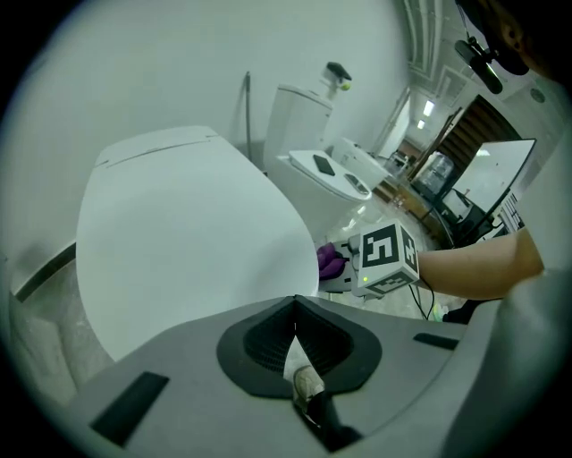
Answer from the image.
1. Quick check: how far is pixel <345, 122> from pixel <366, 144>? Measure in m.
1.34 m
2. Where along the depth axis is pixel <391, 195>, counting from the camera? Measure in m.
1.84 m
3. Can you tell if pixel <298, 114> is closer to the camera than pixel <227, 326>?
Nope
